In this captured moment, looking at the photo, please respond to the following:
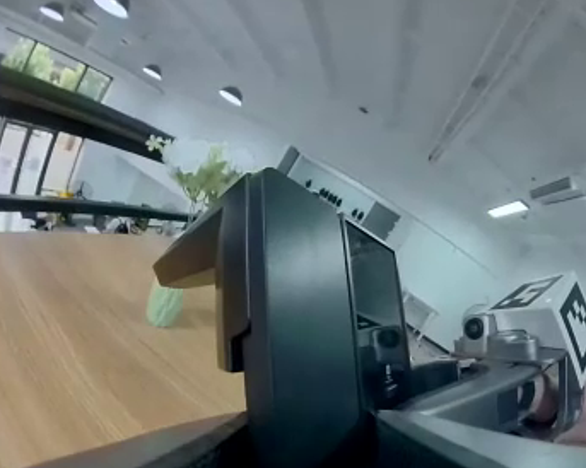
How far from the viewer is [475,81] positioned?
8.218ft

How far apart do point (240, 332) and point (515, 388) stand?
14.8 centimetres

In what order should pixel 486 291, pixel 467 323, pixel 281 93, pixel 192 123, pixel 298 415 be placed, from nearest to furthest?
pixel 298 415 → pixel 467 323 → pixel 486 291 → pixel 281 93 → pixel 192 123

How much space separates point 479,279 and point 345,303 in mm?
5905

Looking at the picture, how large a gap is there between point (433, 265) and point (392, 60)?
3835 millimetres

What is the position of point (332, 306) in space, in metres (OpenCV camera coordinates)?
(0.015, 0.027, 0.093)

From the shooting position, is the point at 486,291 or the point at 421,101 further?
the point at 486,291

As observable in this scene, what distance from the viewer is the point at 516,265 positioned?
426.0 cm

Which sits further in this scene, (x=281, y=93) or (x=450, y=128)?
(x=281, y=93)

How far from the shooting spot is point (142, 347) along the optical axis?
0.32 m

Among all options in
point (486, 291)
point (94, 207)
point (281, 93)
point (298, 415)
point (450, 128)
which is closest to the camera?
point (298, 415)

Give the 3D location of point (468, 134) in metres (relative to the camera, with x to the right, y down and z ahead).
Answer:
(2.675, -1.684, 3.532)

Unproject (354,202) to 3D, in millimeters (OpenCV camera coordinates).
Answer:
(1406, -757, 5950)

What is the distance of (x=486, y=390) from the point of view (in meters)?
0.09

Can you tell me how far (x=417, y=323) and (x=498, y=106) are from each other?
4.17m

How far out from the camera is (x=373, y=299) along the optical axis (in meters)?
0.11

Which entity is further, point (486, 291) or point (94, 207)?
point (486, 291)

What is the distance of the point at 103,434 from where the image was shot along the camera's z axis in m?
0.17

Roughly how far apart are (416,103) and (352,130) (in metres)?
1.78

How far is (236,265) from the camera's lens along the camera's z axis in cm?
9.1

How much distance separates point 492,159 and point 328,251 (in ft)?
16.17

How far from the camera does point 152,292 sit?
1.211 feet

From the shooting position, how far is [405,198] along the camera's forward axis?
5263 mm
